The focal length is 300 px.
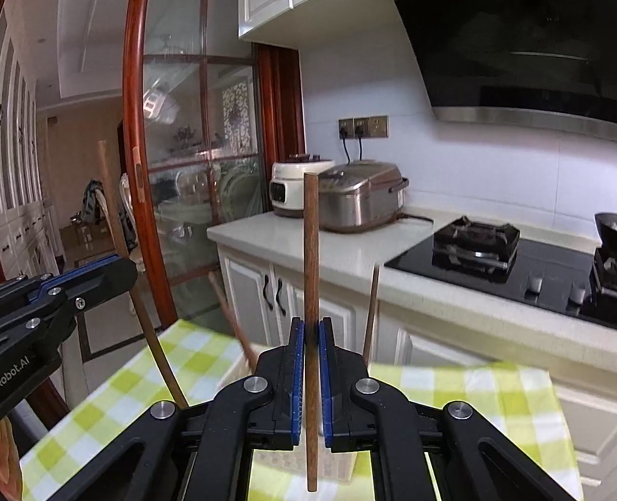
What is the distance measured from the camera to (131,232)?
2.397 m

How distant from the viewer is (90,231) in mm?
4256

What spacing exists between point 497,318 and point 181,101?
52.76 inches

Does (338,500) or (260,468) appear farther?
(260,468)

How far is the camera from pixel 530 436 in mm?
272

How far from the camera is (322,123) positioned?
4.372 feet

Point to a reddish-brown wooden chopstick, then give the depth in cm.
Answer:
(310, 250), 11.9 cm

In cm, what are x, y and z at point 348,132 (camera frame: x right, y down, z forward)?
(17.8, -52.6, 124.2)

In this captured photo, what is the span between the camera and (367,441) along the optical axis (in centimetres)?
6.6

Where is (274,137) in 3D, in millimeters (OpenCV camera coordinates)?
(-173, -577, 1425)

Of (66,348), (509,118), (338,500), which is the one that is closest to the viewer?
(338,500)

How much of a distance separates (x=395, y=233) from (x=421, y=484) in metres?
0.907

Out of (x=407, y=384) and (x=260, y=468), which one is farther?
(x=407, y=384)

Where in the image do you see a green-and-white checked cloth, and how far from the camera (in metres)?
[477,399], 0.372 metres

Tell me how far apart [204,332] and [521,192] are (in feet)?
3.399

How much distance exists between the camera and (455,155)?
93.6cm

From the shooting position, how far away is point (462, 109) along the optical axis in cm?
77.5

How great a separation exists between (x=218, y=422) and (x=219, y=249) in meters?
1.164

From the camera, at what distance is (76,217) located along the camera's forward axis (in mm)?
4022
